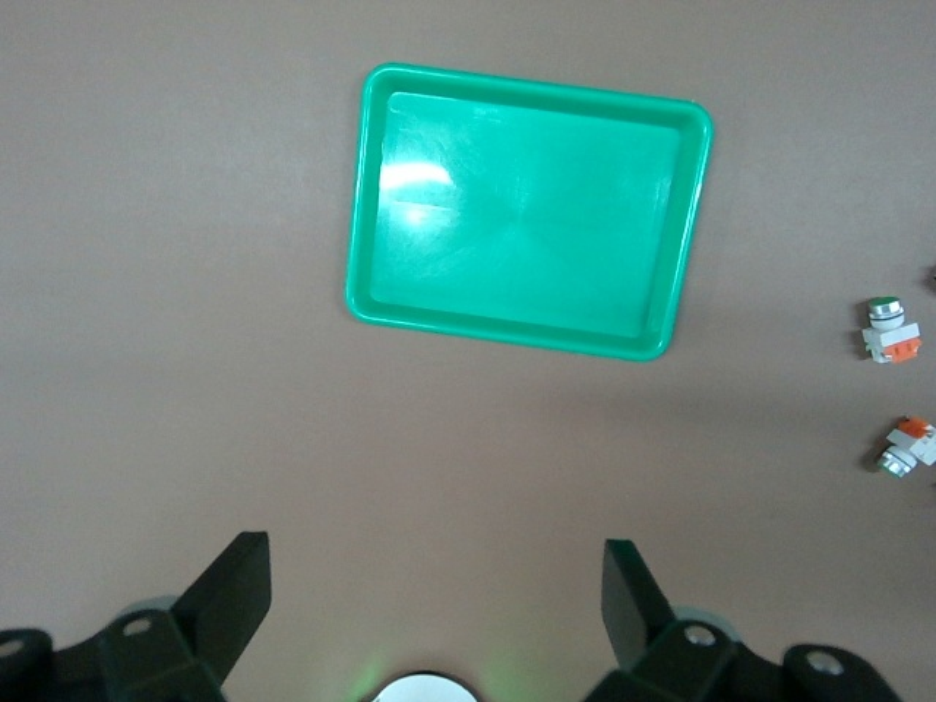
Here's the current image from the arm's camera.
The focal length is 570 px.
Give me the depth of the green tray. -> 57.9 centimeters.
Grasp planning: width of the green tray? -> 33.6 centimeters.
